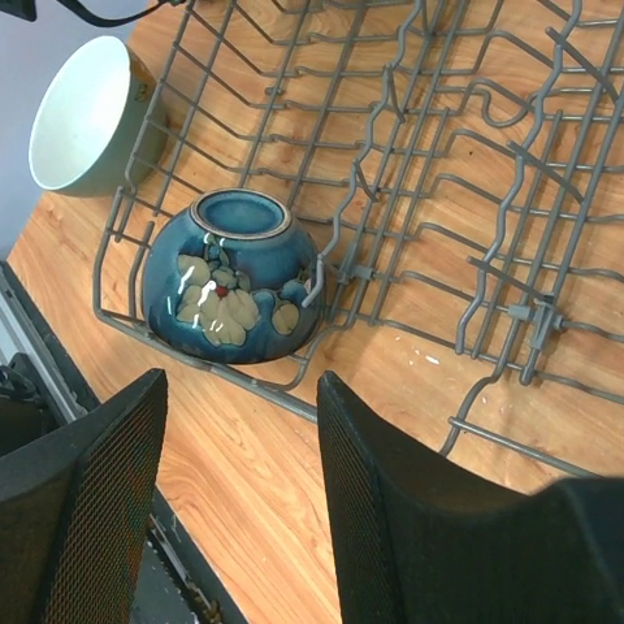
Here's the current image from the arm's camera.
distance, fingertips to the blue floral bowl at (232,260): 0.169 m
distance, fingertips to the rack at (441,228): 0.231 m
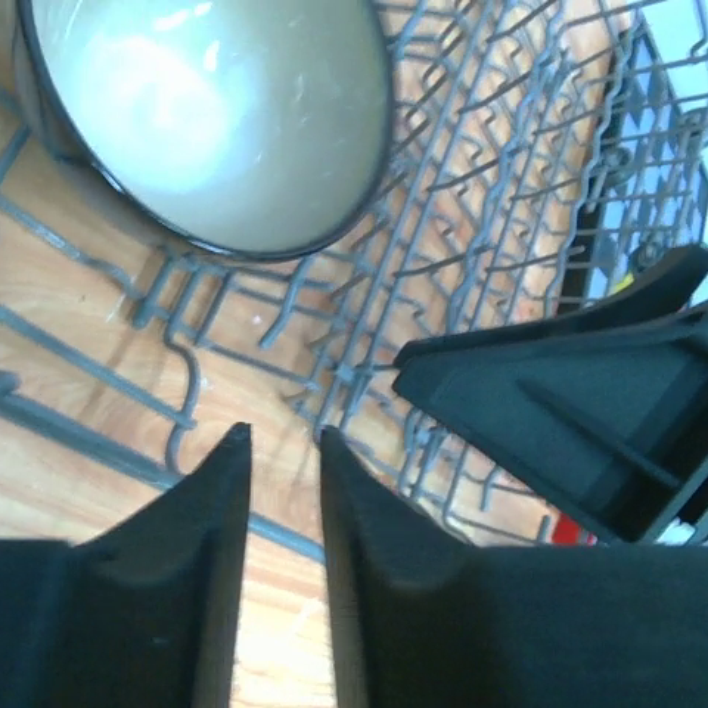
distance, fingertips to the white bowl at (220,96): 0.128 m
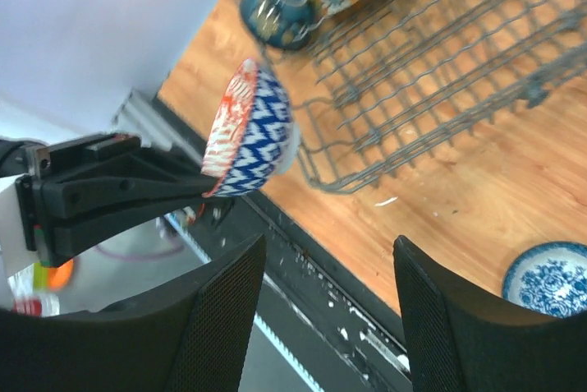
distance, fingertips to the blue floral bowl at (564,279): 0.364 m
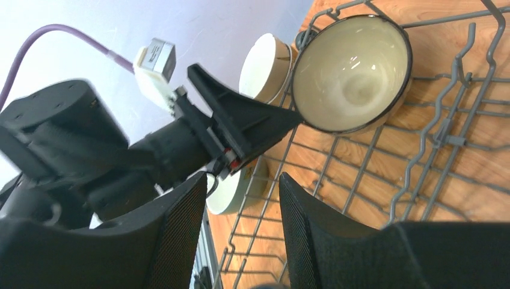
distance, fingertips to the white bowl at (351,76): 0.232 m
